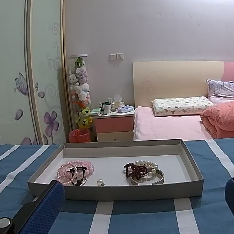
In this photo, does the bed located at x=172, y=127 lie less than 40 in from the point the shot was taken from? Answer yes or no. No
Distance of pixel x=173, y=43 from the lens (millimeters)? Roughly 2238 mm.
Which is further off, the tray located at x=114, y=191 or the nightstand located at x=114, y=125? Farther: the nightstand
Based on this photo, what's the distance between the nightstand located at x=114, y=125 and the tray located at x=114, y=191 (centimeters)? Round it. roughly 188 cm
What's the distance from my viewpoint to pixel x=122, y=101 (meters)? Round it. The depth is 2.46 m.
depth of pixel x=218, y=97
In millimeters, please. Roughly 2075 mm from the viewpoint.
